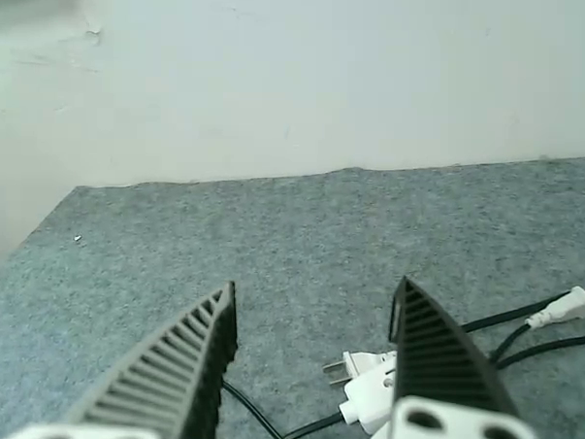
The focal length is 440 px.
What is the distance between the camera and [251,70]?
43.7cm

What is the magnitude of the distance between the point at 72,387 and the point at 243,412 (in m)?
0.140

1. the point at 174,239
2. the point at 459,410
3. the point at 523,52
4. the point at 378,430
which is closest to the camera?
the point at 459,410

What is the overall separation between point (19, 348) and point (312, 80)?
1.177 ft

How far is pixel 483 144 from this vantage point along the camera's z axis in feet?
1.436

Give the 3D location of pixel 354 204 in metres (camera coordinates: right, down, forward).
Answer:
(0.061, -0.015, 0.433)

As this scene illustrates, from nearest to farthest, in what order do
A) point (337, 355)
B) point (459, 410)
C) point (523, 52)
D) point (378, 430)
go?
1. point (459, 410)
2. point (378, 430)
3. point (337, 355)
4. point (523, 52)

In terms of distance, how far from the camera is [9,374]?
35.0cm

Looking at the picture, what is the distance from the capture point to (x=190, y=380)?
8.7 centimetres

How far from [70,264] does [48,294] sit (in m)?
0.041

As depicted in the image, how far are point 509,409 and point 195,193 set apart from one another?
46.8 cm

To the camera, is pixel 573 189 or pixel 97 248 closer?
pixel 573 189

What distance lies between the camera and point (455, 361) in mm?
88

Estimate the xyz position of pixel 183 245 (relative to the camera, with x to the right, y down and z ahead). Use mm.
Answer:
(-110, 26, 441)

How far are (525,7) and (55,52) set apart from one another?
0.457 meters

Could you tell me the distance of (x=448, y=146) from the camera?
446mm

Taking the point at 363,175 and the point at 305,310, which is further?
the point at 363,175

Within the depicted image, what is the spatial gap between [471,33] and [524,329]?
0.247 metres

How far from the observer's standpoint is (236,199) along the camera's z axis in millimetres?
487

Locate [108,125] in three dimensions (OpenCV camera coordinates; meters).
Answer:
(-0.218, -0.111, 0.515)

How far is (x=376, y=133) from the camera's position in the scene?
45.3 cm

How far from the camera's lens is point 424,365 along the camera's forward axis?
0.088m

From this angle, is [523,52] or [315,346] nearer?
[315,346]
